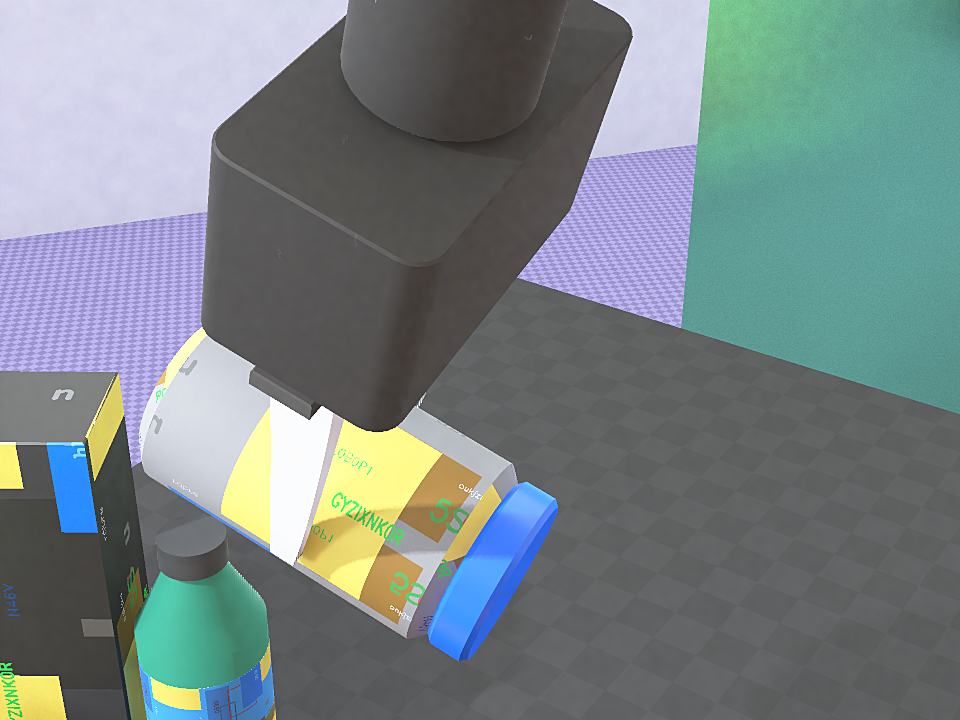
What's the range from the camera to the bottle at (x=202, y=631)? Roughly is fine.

59 centimeters

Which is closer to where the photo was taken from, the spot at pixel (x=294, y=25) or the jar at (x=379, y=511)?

The jar at (x=379, y=511)

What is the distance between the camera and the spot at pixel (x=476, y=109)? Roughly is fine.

30 centimeters

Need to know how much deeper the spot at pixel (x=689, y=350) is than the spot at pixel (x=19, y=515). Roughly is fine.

48 centimeters

